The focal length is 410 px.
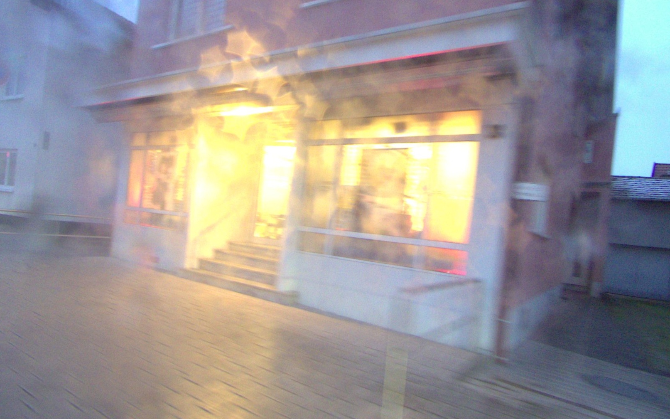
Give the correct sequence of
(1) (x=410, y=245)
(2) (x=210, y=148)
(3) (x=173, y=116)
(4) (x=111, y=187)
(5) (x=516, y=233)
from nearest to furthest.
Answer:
(5) (x=516, y=233) → (1) (x=410, y=245) → (3) (x=173, y=116) → (2) (x=210, y=148) → (4) (x=111, y=187)

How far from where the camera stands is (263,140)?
872 centimetres

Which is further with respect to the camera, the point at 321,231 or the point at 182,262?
the point at 182,262

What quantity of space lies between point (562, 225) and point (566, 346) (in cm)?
475

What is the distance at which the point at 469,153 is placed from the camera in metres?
5.25

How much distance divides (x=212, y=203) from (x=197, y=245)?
0.87 metres

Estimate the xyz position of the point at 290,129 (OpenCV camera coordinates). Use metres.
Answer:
(-0.83, -1.43, 7.78)

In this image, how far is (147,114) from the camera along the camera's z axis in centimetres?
795

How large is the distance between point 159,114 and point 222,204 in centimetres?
198

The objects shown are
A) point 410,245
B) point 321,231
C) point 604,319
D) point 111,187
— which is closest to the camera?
point 410,245

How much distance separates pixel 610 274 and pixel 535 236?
43.1 ft

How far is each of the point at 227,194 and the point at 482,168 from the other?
5099mm

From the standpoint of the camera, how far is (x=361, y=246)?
19.7ft

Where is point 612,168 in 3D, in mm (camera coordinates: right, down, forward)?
(10524, -1499, 15826)

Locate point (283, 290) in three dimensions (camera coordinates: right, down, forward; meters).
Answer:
(-0.81, 1.22, 6.34)

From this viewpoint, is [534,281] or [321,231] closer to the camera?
[321,231]

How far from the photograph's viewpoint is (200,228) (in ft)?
25.7

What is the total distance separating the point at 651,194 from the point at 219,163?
57.3 ft

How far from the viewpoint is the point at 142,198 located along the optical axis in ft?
30.2

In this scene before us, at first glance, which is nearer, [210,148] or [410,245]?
[410,245]

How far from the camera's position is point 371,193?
19.9ft

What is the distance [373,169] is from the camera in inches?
238

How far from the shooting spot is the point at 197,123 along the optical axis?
26.8ft
